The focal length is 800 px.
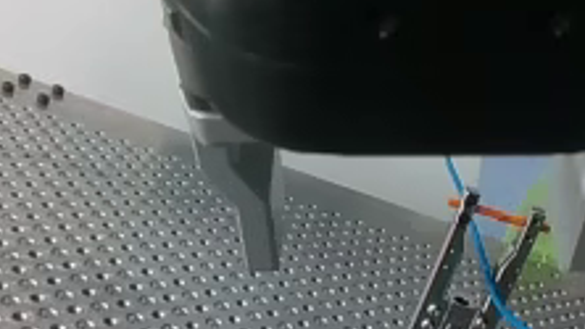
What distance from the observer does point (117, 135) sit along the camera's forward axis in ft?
2.207

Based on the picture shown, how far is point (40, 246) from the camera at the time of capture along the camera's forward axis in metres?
0.484

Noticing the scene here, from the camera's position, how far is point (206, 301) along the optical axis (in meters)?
0.480

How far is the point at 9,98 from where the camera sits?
26.63 inches

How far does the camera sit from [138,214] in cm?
55.9

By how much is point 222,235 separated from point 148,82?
664mm

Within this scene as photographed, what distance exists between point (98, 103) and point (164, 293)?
0.295m

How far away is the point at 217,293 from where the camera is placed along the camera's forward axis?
1.613 ft

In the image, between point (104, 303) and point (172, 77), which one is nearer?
point (104, 303)

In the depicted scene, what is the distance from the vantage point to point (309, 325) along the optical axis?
48.7cm

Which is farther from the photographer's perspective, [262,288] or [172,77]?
[172,77]

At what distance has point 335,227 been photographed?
2.068 feet

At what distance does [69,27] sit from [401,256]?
2.415ft

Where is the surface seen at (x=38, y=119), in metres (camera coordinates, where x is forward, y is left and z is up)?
(0.652, 0.198, 0.034)

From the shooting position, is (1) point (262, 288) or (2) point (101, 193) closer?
(1) point (262, 288)

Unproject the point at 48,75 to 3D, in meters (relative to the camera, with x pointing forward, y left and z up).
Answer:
(1.205, 0.350, 0.127)

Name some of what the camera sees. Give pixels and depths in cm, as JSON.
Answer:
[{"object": "thin metal clip-topped post", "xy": [451, 319], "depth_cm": 29.7}]

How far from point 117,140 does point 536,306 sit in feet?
1.175
